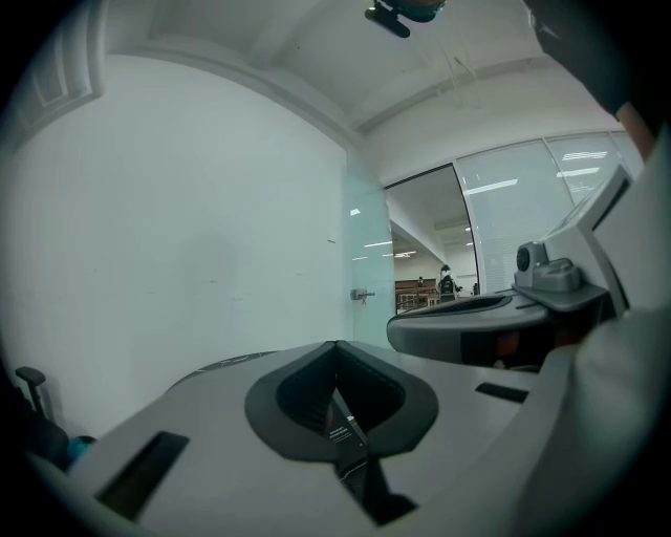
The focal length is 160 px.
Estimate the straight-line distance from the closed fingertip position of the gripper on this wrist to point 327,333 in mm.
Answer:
1071

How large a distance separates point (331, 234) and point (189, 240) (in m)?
0.93

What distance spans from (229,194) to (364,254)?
111.4cm

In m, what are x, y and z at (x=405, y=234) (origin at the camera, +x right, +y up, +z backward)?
(1.455, 0.687, -3.125)

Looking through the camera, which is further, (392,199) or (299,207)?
(392,199)

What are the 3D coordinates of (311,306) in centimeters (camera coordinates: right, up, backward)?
(-15.7, -26.2, -101.6)

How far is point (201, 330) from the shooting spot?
54.8 cm

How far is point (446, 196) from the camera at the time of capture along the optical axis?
6.599 feet

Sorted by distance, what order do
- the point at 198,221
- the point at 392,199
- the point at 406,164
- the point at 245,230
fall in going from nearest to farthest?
the point at 198,221 → the point at 245,230 → the point at 406,164 → the point at 392,199

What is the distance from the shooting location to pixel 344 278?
1276 mm

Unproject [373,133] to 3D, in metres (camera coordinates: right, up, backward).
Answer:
(0.617, 2.172, -2.087)

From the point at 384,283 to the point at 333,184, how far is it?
108.0 centimetres

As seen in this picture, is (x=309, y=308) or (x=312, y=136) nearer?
(x=309, y=308)

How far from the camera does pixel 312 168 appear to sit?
1.14 metres

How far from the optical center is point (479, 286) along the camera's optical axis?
115.3 centimetres

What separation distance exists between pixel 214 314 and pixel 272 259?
408 millimetres

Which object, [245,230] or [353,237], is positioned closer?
[245,230]

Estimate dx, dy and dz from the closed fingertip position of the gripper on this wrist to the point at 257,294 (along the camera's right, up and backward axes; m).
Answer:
(-0.417, -0.088, -0.660)

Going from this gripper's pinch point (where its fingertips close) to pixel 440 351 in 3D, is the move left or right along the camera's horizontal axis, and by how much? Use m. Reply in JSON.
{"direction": "right", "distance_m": 0.055}

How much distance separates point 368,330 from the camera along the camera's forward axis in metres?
1.26

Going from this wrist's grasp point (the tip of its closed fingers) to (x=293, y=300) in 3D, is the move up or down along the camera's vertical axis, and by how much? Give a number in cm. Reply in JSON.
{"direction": "down", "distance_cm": 14.8}

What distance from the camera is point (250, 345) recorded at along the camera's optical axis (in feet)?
2.29

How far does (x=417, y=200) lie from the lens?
2.32 m

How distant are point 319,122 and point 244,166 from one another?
1.50 m

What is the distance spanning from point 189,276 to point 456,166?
2.41 metres

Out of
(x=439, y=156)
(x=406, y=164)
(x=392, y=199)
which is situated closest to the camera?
(x=439, y=156)

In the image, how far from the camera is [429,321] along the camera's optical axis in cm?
8.9
